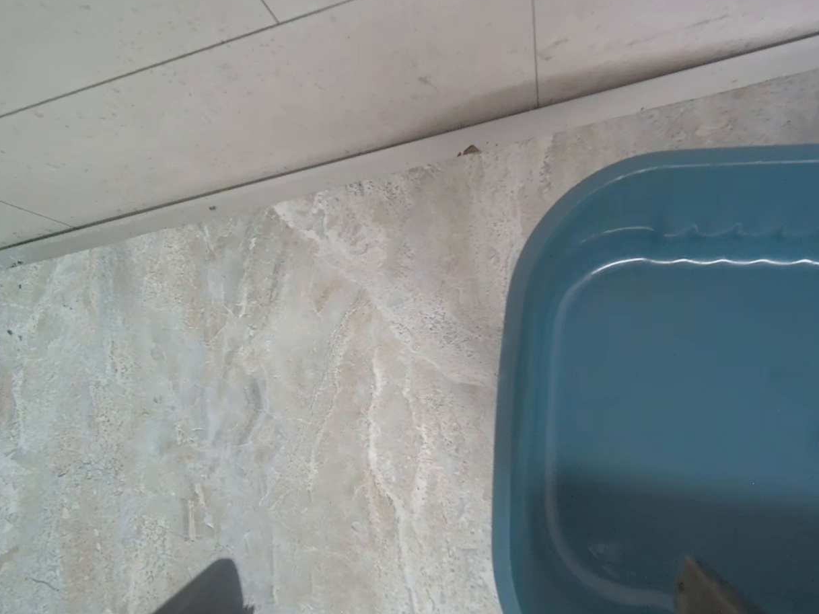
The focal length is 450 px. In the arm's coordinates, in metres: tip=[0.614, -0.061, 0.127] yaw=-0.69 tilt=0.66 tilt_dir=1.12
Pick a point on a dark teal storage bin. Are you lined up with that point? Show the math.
Dark teal storage bin: pixel (813, 376)
Spot straight below the gripper: (514, 471)
Gap right in the image ~ 0.119 m
Gap up in the image ~ 0.037 m
Image right, in the arm's axes = (cos(yaw), sin(yaw)) = (cos(-0.69), sin(-0.69)) = (0.771, -0.637)
Image up, in the arm's axes = (-sin(yaw), cos(yaw)) = (0.637, 0.771)
Move = gap right * image right + gap up * image up = 0.119 * (0.771, -0.637) + 0.037 * (0.637, 0.771) = (0.115, -0.047) m
New position = tip + move = (0.614, -0.061) + (0.115, -0.047) = (0.729, -0.108) m
Length of the move = sqrt(0.115**2 + (-0.047)**2) = 0.124 m
Lined up (within 0.02 m)? 0.124 >= 0.02, so no
